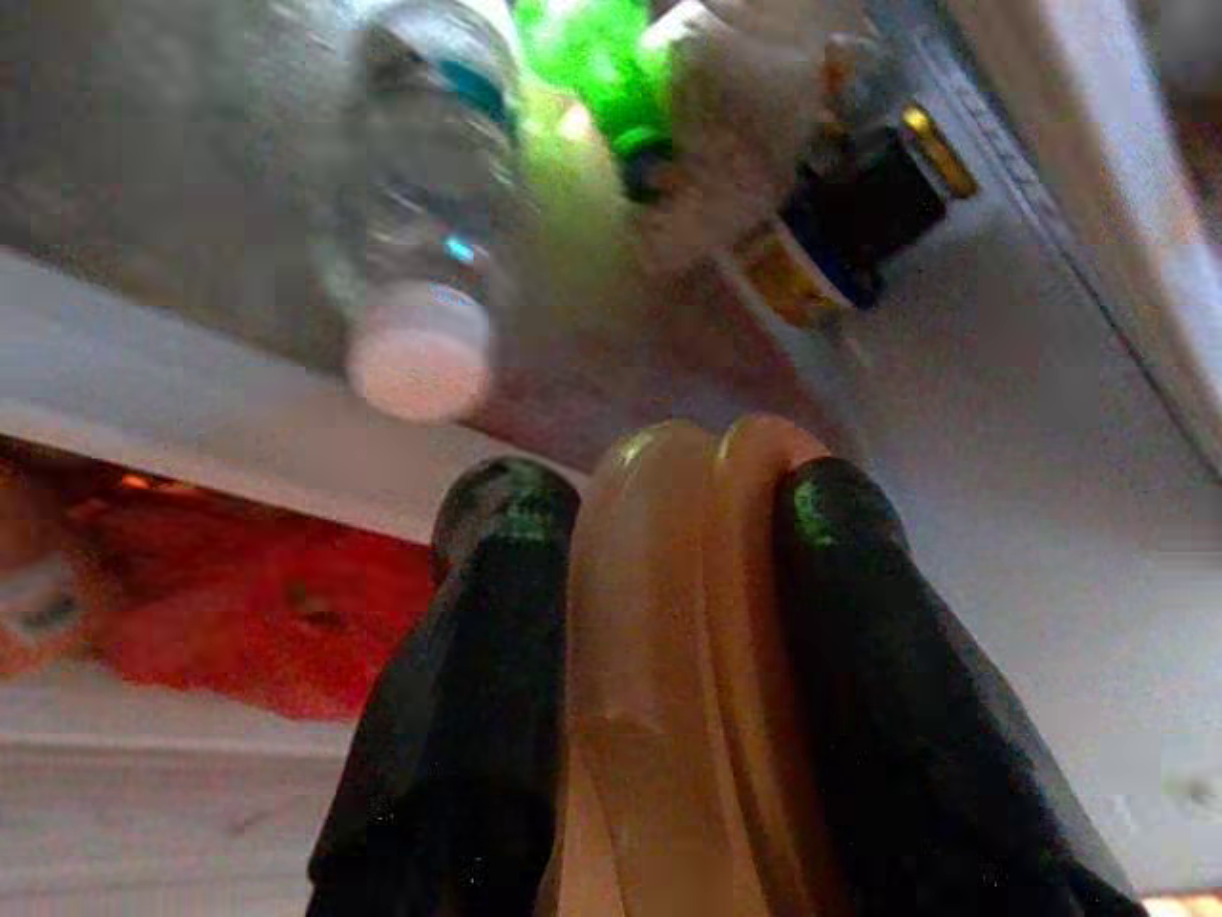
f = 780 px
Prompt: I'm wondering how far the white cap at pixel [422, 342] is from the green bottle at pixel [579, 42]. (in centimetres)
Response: The distance is about 25.0 cm.

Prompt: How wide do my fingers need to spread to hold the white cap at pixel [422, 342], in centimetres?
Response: Maybe 2.9 cm.

